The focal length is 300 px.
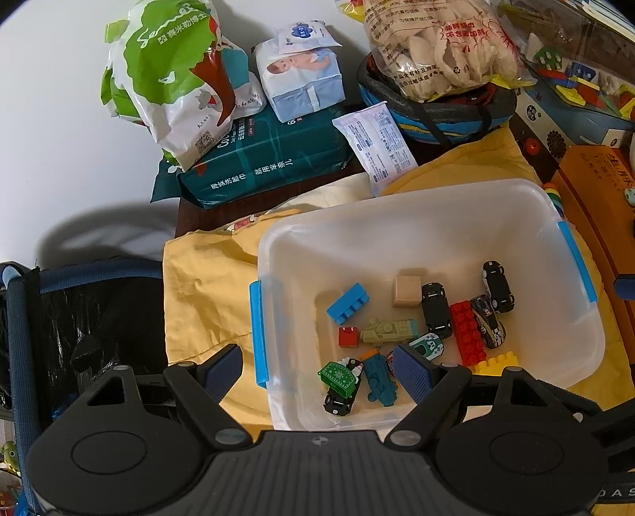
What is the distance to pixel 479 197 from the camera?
0.751 ft

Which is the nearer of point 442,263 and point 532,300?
point 532,300

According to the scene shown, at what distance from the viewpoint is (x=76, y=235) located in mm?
690

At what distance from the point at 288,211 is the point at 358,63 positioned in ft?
1.107

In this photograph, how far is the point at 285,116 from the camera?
1.219 feet

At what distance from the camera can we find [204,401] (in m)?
0.072

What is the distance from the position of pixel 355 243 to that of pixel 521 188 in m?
0.173

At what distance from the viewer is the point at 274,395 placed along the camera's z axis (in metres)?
0.191

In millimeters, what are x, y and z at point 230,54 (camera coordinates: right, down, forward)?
(-119, -313, 307)

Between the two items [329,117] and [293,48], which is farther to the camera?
[329,117]

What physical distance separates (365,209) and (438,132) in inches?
9.35

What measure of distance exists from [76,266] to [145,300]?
23.0cm

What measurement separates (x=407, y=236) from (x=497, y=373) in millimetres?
180

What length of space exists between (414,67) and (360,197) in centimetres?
20.4

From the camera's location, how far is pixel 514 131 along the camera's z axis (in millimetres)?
427

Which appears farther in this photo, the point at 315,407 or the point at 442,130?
the point at 442,130

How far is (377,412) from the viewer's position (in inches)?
11.40

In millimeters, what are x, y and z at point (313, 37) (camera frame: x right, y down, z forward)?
(-5, -344, 312)

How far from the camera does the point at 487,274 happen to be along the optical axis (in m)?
0.310

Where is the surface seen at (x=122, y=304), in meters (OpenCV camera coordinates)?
(-0.527, 0.063, 0.678)

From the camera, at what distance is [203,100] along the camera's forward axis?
1.053ft

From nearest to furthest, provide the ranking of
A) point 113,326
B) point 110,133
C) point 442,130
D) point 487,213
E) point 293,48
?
point 487,213, point 293,48, point 442,130, point 110,133, point 113,326

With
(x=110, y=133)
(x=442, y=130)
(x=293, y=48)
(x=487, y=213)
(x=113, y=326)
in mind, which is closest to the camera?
(x=487, y=213)
